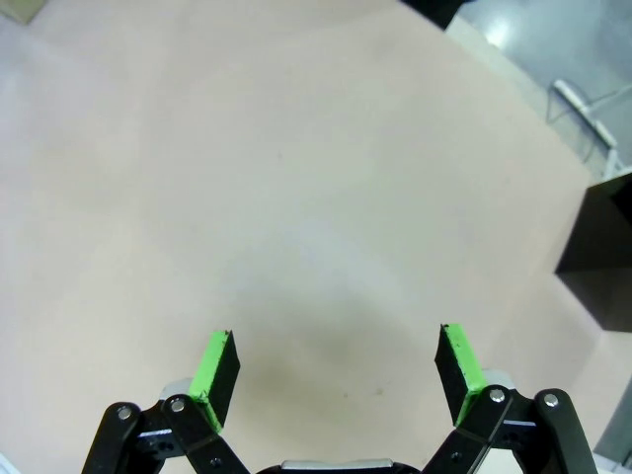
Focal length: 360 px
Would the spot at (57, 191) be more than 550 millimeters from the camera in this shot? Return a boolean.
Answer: False
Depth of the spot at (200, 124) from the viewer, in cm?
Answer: I'd say 26.1 centimeters.
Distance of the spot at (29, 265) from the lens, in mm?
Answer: I'd estimate 233 millimeters.
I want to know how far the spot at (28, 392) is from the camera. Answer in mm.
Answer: 222 millimeters, roughly.
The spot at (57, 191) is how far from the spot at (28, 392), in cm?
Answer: Just about 17.9 centimeters.
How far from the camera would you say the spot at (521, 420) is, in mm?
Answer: Maybe 80 millimeters.
